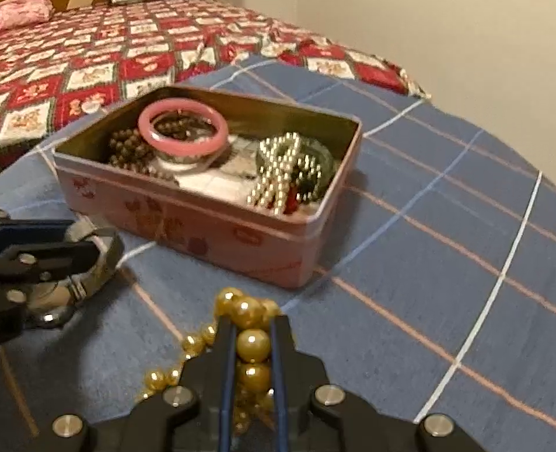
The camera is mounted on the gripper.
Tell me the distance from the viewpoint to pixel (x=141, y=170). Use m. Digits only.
0.283
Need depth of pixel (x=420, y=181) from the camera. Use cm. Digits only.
30.4
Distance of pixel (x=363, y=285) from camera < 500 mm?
yes
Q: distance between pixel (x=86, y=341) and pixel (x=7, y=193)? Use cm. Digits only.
16.8
